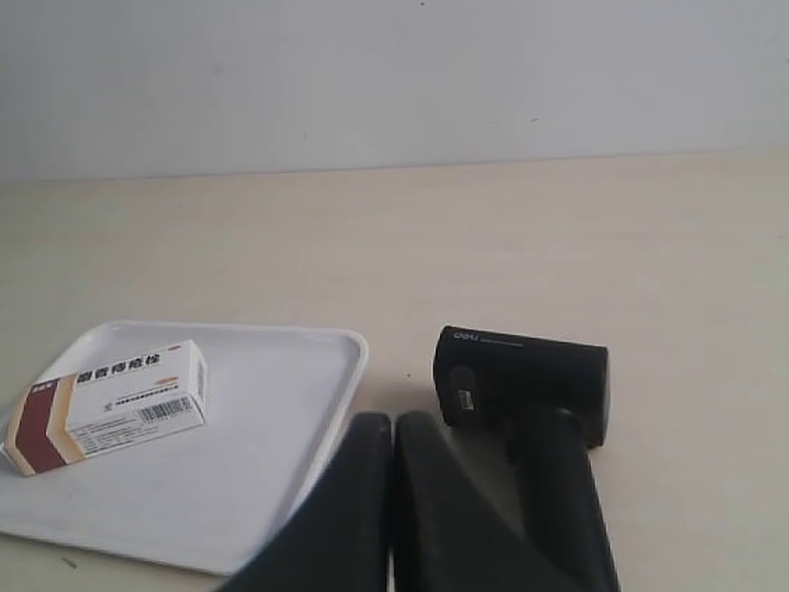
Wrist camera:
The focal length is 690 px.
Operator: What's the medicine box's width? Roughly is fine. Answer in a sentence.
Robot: In reality, the medicine box is 61 millimetres wide.
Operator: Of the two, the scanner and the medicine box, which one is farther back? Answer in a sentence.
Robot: Between the medicine box and the scanner, the one that lies farther from the camera is the medicine box.
